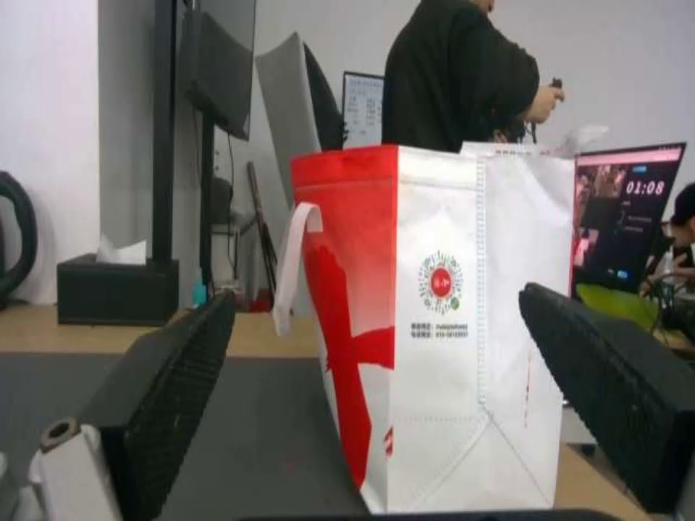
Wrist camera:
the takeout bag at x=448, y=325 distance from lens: 329 millimeters
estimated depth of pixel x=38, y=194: 788 millimeters
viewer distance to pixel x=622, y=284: 1163 millimeters
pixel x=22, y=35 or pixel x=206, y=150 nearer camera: Pixel x=22, y=35
